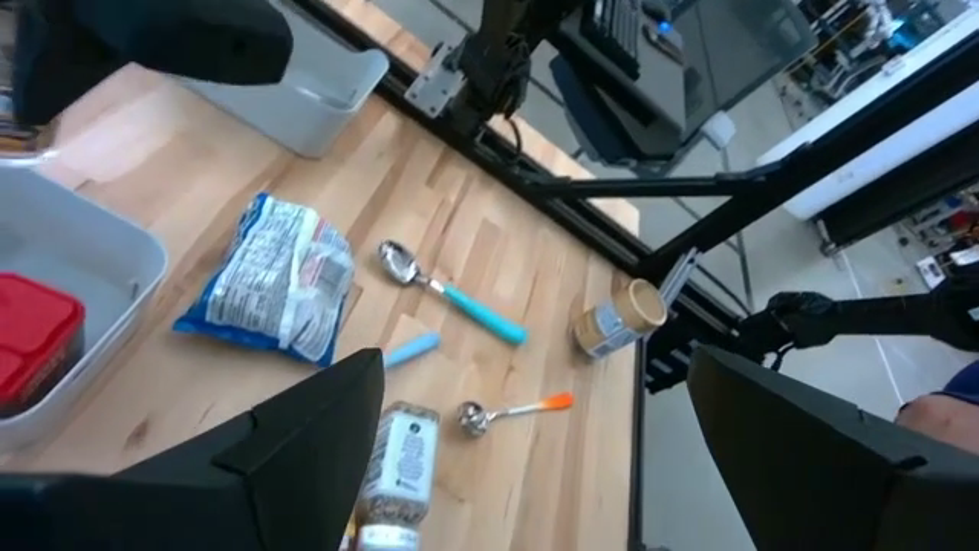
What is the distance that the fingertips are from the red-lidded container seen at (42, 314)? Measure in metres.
Around 0.294 metres to the red-lidded container seen at (42, 314).
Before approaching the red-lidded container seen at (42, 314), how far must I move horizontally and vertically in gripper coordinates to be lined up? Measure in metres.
In the tool frame, pointing the fingers straight at the red-lidded container seen at (42, 314) calls for a shift of 0.252 metres to the left and 0.051 metres down.
